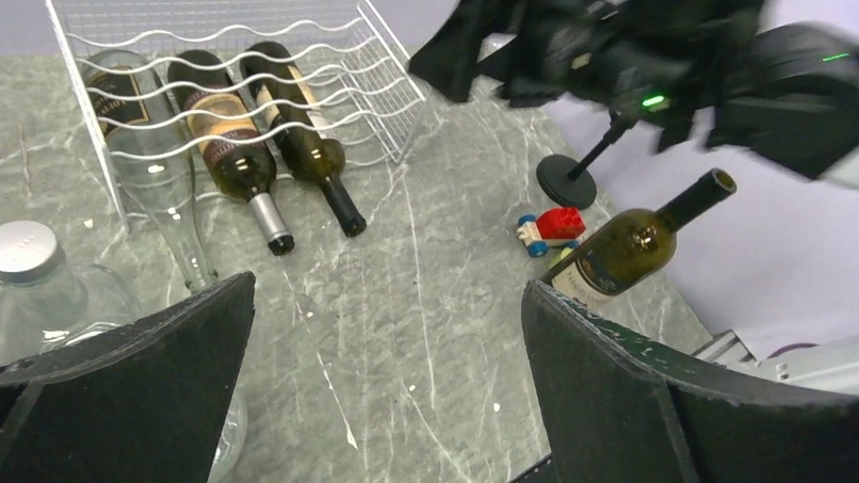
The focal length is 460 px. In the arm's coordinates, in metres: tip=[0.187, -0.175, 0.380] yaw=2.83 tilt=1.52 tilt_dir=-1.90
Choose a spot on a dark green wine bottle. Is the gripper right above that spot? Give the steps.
Dark green wine bottle: pixel (625, 253)
Going straight down, the gripper lands at: (257, 464)
Gap right in the picture ~ 0.326 m
Gap up in the picture ~ 0.198 m
Picture right, in the arm's axes = (cos(yaw), sin(yaw)) = (cos(2.83), sin(2.83)) = (-0.952, 0.307)
Picture up, in the arm's axes = (-sin(yaw), cos(yaw)) = (-0.307, -0.952)
Move = gap right * picture right + gap up * picture up = 0.326 * (-0.952, 0.307) + 0.198 * (-0.307, -0.952) = (-0.371, -0.088) m
Target = tip + move = (0.187, -0.175) + (-0.371, -0.088) = (-0.184, -0.263) m
Length of the move = sqrt((-0.371)**2 + (-0.088)**2) = 0.381 m
Lined up (within 0.02 m)? 0.381 >= 0.02, so no
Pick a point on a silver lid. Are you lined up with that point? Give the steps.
Silver lid: pixel (22, 254)
Going straight down, the gripper lands at: (257, 464)
Gap right in the picture ~ -0.157 m
Gap up in the picture ~ 0.054 m
Picture right, in the arm's axes = (cos(yaw), sin(yaw)) = (cos(2.83), sin(2.83)) = (-0.952, 0.307)
Picture up, in the arm's axes = (-sin(yaw), cos(yaw)) = (-0.307, -0.952)
Move = gap right * picture right + gap up * picture up = -0.157 * (-0.952, 0.307) + 0.054 * (-0.307, -0.952) = (0.133, -0.100) m
Target = tip + move = (0.187, -0.175) + (0.133, -0.100) = (0.320, -0.275) m
Length of the move = sqrt(0.133**2 + (-0.100)**2) = 0.166 m
Lined up (within 0.02 m)? 0.166 >= 0.02, so no
